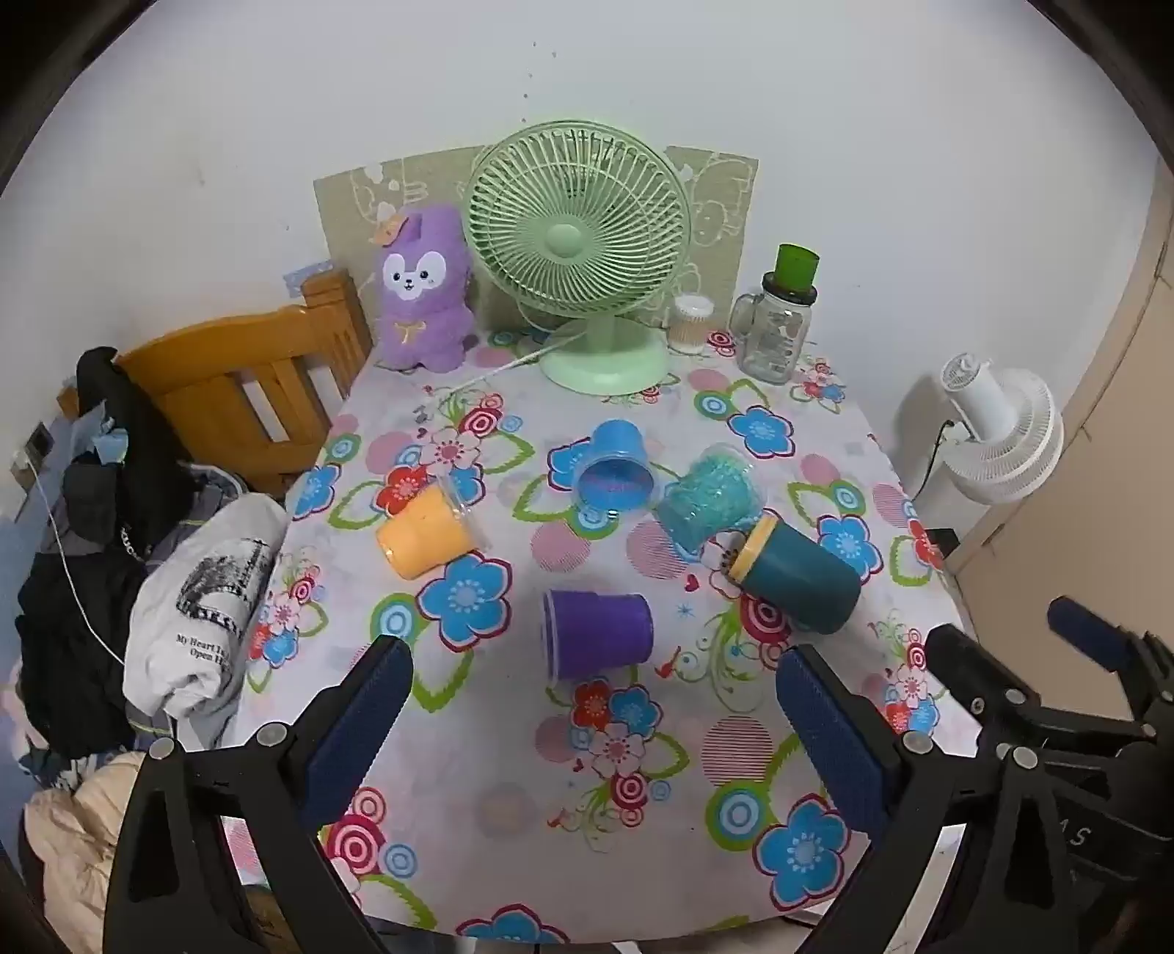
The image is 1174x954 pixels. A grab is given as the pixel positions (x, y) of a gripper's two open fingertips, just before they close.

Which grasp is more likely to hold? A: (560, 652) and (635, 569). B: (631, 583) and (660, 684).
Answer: B

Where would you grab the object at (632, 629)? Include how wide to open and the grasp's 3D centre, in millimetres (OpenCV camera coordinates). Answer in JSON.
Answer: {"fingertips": [[538, 644], [661, 633]], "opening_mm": 88, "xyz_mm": [7, 90, 311]}

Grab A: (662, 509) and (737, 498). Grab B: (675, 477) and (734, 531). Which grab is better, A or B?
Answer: B

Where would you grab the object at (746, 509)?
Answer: [[679, 470], [738, 531]]

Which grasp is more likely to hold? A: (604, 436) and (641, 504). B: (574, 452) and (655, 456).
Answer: B

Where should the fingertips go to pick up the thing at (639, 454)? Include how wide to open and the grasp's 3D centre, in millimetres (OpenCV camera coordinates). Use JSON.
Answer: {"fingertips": [[576, 451], [657, 458]], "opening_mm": 76, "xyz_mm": [24, -53, 418]}

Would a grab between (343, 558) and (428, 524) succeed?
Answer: No

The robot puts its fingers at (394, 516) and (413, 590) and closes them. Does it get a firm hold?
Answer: Yes

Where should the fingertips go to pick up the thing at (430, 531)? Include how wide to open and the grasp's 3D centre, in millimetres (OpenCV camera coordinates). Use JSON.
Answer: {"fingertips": [[380, 561], [468, 517]], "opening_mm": 86, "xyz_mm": [-142, 24, 364]}

